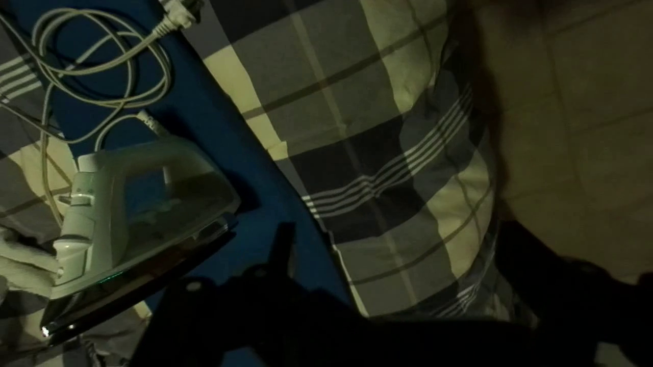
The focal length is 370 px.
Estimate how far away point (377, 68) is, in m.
0.401
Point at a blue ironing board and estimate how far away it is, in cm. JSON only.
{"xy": [196, 111], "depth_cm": 44.8}
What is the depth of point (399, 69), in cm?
40.9
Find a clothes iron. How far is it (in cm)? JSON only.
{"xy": [119, 254], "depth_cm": 30.9}
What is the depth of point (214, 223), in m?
0.397
